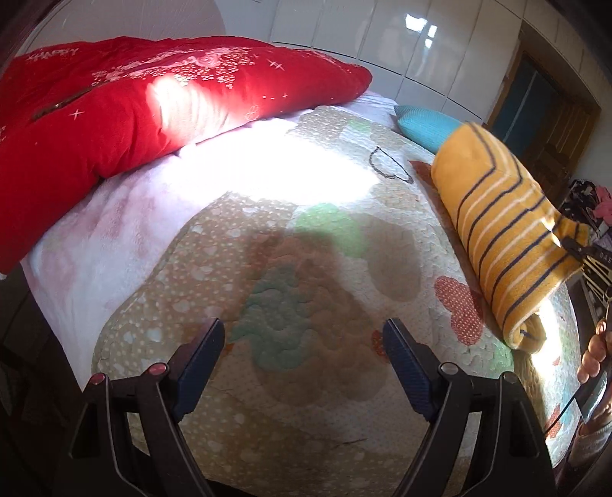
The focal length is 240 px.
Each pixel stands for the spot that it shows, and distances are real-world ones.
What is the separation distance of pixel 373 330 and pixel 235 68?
0.449 m

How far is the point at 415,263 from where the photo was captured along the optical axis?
27.0 centimetres

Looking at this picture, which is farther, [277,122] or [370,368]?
[277,122]

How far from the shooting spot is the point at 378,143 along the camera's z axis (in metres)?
0.499

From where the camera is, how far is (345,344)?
0.581ft

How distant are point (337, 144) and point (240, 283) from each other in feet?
1.223

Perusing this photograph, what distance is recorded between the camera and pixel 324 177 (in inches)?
13.38

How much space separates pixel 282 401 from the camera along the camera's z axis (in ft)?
0.455

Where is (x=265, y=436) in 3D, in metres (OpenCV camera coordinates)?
(-0.026, 0.123, 0.124)

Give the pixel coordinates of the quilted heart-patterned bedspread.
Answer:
(267, 382)

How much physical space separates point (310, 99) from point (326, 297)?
541 mm

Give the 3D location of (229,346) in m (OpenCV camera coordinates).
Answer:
(-0.053, 0.065, 0.153)

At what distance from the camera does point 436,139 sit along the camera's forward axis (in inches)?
21.19

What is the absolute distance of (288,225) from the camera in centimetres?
25.7

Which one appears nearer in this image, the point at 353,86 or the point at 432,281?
the point at 432,281

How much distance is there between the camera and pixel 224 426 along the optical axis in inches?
4.82

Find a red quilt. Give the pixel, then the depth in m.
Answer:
[134, 103], 0.194 m

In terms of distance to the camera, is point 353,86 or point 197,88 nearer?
point 197,88

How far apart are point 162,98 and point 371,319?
0.376 meters
